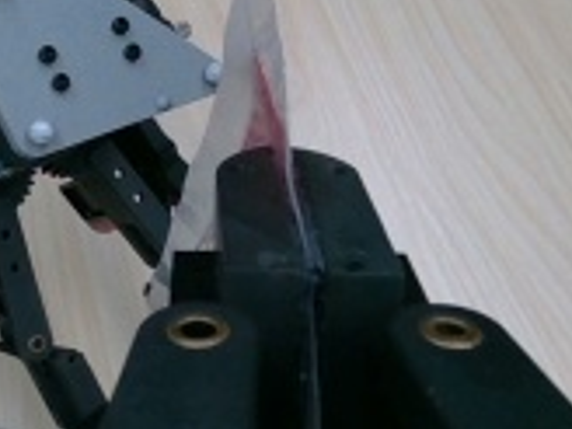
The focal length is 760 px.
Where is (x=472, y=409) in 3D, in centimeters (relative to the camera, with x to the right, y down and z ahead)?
(1.5, 1.6, 6.4)

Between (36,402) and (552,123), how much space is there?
33.6 centimetres

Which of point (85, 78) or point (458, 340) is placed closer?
point (458, 340)

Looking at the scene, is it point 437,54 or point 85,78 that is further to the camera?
point 437,54

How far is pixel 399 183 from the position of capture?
17.02 inches

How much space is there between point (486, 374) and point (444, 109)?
41.0cm

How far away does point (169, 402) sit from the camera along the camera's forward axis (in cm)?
6.3

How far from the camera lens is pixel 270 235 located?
88mm

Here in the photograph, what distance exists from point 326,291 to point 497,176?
38.7 centimetres

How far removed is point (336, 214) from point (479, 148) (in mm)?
379

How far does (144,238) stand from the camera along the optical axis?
0.250 meters

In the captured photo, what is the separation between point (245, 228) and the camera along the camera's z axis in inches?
3.50

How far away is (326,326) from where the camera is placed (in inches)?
3.17

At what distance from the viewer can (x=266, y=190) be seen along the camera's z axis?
9.8cm

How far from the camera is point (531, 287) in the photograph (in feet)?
1.372

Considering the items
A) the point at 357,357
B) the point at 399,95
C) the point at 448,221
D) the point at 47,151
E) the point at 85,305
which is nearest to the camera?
the point at 357,357

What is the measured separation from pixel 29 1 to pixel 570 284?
33.7 cm

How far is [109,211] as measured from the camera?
0.809 ft

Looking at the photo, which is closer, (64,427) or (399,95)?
(64,427)

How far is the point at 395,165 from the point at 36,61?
283 millimetres

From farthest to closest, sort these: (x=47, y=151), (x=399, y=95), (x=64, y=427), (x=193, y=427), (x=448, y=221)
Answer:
(x=399, y=95) > (x=448, y=221) > (x=64, y=427) > (x=47, y=151) > (x=193, y=427)

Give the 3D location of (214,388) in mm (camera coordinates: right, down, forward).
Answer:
(-6, 15, 64)

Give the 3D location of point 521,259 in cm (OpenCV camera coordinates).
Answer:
(12.6, 2.4, 42.5)
